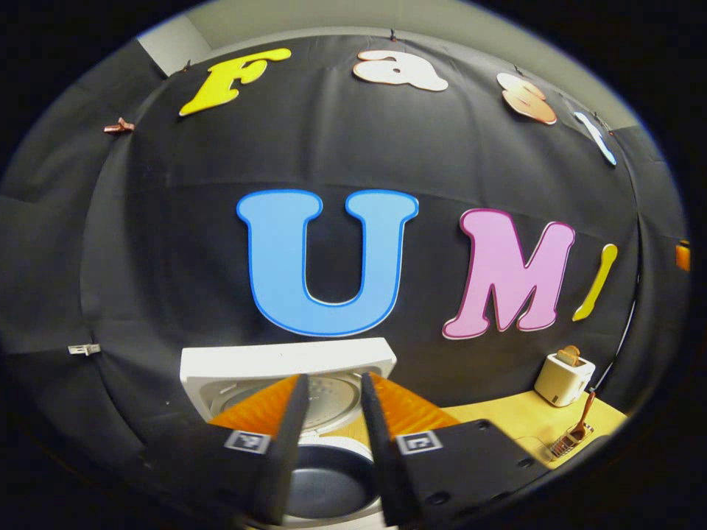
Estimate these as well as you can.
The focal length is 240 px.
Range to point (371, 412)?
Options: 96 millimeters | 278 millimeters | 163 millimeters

96 millimeters

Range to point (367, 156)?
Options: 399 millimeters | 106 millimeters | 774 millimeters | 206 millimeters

399 millimeters

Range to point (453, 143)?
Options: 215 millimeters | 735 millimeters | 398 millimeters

398 millimeters

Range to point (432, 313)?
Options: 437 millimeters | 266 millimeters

437 millimeters

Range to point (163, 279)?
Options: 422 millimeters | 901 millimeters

422 millimeters

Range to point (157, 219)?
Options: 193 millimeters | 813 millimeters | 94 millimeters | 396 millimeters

396 millimeters

